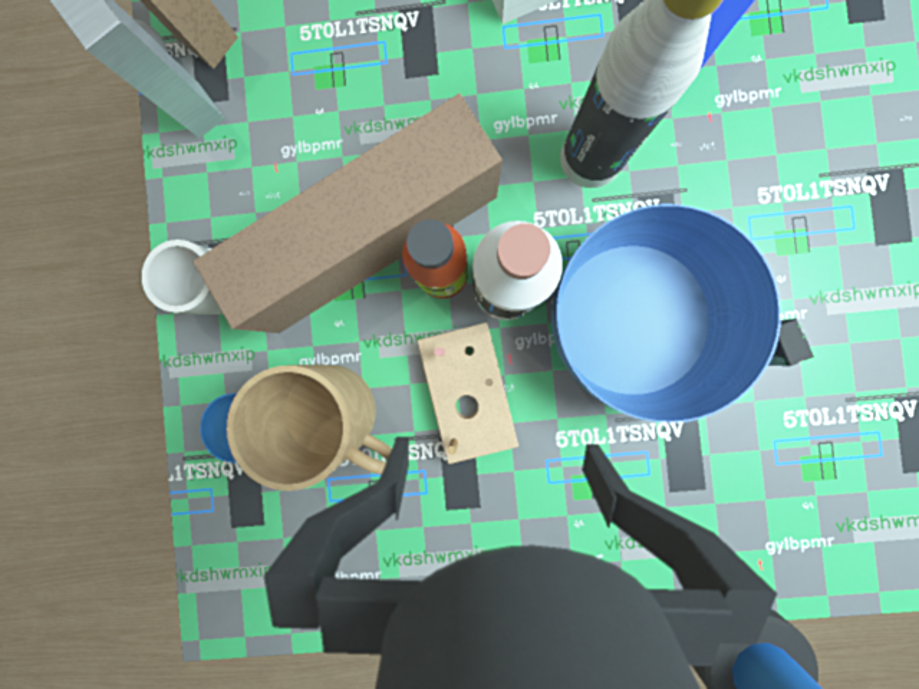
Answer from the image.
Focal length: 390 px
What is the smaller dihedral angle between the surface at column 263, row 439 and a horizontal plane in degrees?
89°
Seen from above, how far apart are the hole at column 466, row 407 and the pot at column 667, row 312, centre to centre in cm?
16.3 cm
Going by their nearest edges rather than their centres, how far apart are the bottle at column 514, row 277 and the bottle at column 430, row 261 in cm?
0.6 cm
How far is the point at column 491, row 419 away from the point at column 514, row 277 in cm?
14.4 cm
